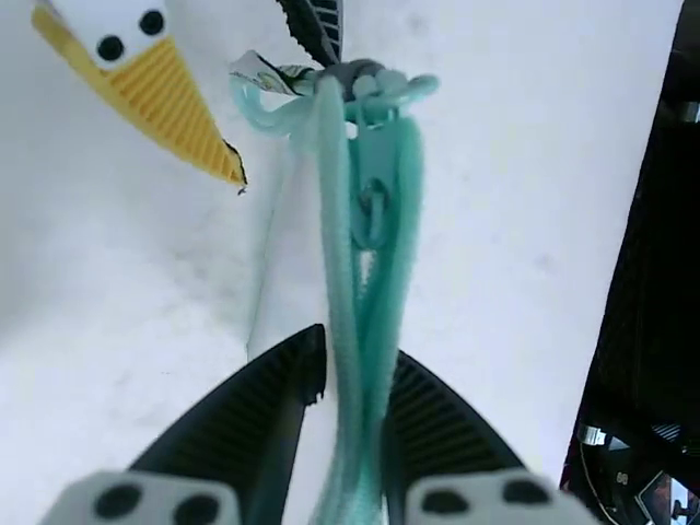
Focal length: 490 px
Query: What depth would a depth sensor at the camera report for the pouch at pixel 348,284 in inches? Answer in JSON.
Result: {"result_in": 4.6}
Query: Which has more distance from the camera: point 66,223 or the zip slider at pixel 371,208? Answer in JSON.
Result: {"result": "point 66,223"}
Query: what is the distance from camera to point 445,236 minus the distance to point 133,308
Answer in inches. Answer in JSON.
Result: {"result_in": 4.5}
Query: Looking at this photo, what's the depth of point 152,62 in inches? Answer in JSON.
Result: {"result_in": 5.2}
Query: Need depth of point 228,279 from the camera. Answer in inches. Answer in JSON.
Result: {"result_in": 12.2}
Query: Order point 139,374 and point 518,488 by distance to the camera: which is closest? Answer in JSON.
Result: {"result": "point 518,488"}
